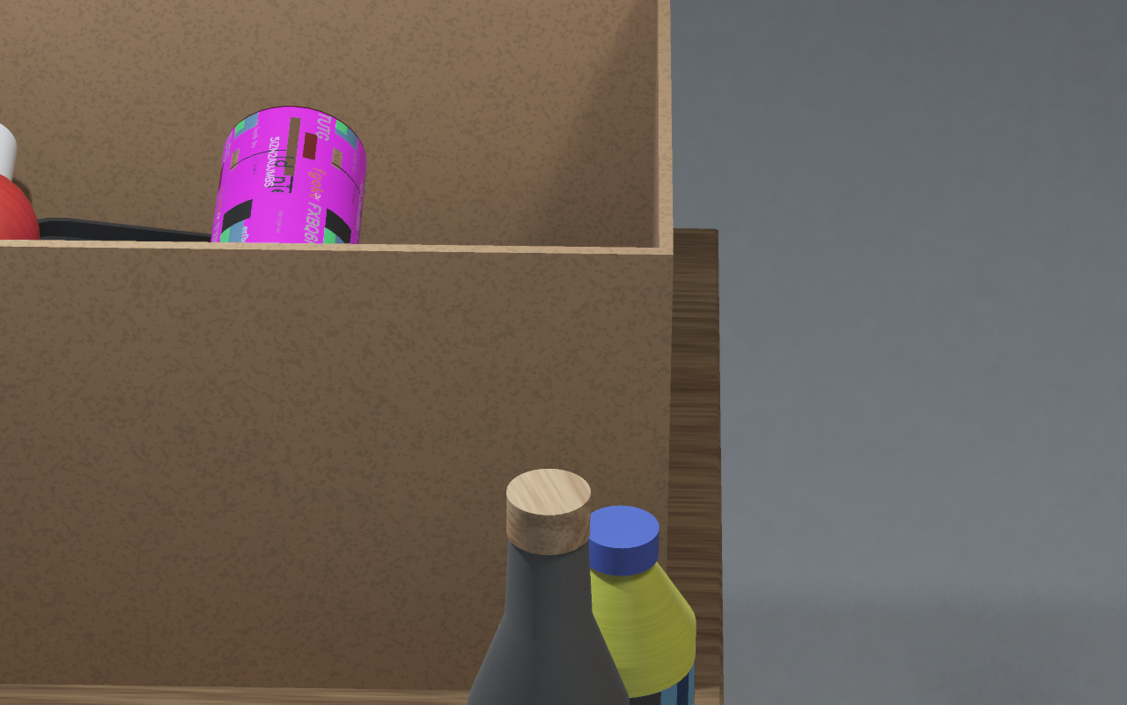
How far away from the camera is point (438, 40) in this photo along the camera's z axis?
5.508 ft

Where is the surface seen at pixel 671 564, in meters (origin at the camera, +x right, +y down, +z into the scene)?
(0.050, 0.098, 1.598)

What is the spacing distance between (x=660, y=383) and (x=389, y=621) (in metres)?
0.168

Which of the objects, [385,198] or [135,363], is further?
[385,198]

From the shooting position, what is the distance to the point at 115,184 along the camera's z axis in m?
1.724

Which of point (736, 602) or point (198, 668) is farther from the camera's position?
point (736, 602)

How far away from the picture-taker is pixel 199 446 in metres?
1.452

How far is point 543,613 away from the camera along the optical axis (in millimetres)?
1239

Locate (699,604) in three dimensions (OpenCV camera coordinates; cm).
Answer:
(6.2, 11.4, 157.1)

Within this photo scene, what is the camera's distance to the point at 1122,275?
338.8 cm

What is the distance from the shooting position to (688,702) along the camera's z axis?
1.384m

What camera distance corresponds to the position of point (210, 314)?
1.419 m

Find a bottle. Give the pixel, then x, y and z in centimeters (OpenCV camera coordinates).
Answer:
(641,608), at (3.1, 10.0, 135.5)

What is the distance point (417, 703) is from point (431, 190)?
31.7 centimetres

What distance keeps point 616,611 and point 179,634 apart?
0.788 feet

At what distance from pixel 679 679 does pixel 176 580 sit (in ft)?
0.802

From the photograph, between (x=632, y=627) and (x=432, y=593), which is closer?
(x=632, y=627)

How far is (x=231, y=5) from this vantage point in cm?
167.2
